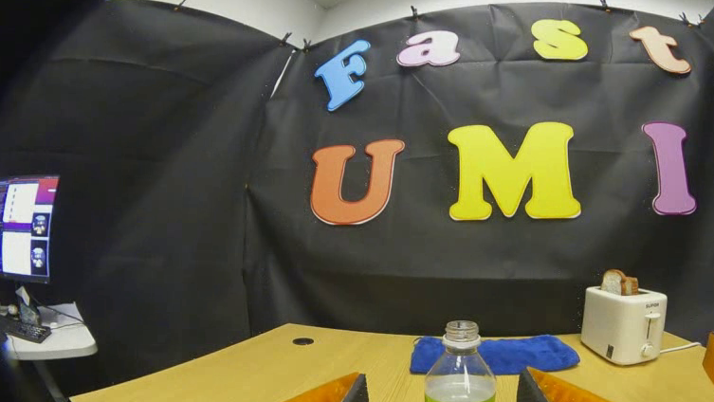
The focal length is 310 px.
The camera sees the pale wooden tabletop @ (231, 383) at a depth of 386 millimetres.
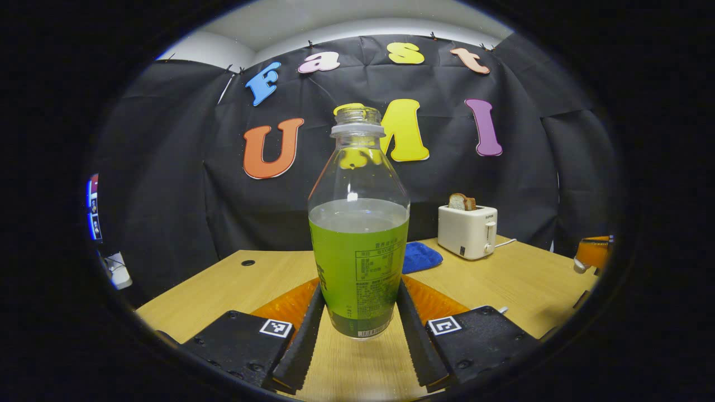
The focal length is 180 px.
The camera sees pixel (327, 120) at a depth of 618 millimetres.
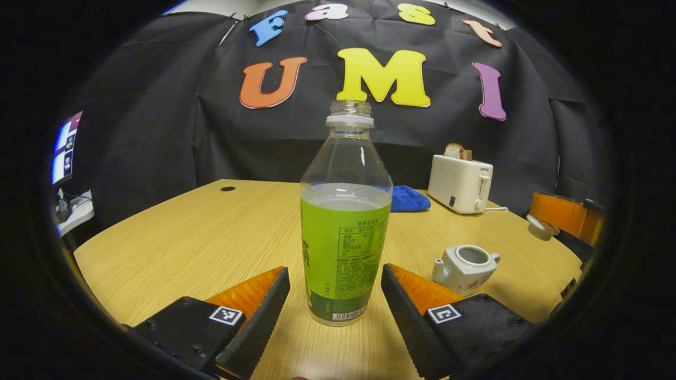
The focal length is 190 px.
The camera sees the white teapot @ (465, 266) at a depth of 131 millimetres.
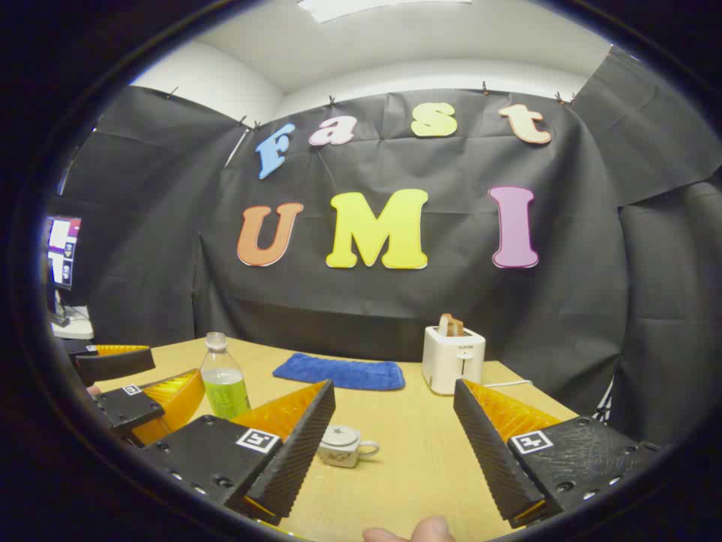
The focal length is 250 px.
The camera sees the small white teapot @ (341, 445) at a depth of 220 millimetres.
